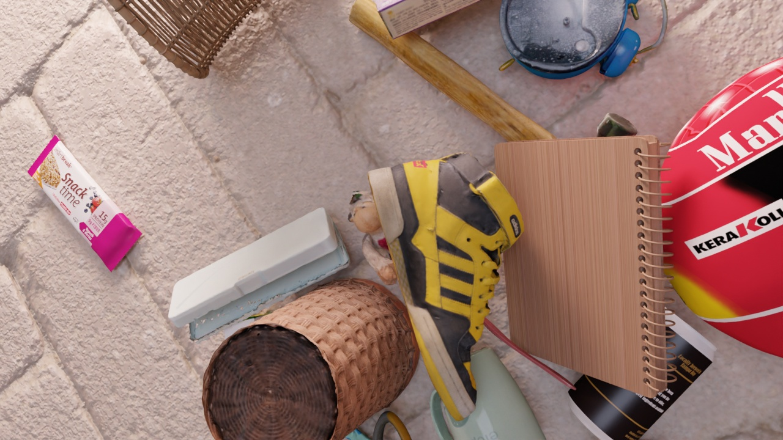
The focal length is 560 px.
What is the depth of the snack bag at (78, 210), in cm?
74.2
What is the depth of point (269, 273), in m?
0.581
